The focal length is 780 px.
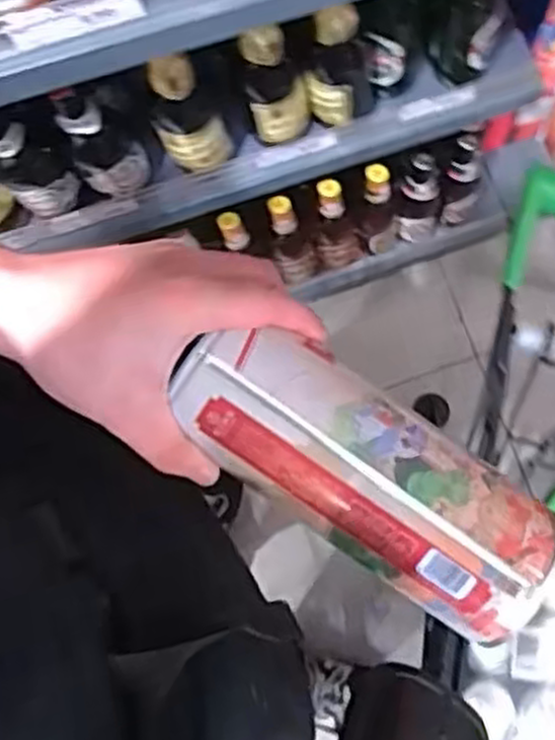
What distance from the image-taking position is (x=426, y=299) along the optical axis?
1.545 meters

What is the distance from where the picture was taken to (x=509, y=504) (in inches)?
15.75

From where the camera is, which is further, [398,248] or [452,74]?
[398,248]

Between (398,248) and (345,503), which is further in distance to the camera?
(398,248)

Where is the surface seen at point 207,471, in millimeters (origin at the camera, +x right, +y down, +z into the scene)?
(-33, 49, 419)

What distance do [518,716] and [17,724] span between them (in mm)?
633

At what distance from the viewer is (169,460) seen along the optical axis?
16.07 inches

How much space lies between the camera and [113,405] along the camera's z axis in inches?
15.57

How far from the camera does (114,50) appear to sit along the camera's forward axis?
2.094 feet

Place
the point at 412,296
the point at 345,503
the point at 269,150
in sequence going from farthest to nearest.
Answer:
the point at 412,296
the point at 269,150
the point at 345,503

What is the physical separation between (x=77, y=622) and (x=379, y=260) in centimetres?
107.3

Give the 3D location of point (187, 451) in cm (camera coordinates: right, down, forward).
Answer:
(-4.2, 3.8, 40.9)

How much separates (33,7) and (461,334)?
44.14 inches

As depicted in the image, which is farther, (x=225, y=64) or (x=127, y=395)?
(x=225, y=64)

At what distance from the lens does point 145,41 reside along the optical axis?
0.638 m

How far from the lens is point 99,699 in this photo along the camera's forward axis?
0.348 metres

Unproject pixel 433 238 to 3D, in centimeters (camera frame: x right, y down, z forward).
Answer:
(27.7, -23.4, 133.7)

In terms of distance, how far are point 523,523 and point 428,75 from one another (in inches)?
28.56

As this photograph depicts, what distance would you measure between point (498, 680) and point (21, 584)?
628 mm

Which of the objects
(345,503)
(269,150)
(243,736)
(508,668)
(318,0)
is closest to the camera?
(345,503)

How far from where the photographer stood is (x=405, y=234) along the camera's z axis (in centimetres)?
132.4

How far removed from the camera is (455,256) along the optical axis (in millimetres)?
1487

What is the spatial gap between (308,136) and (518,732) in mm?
689
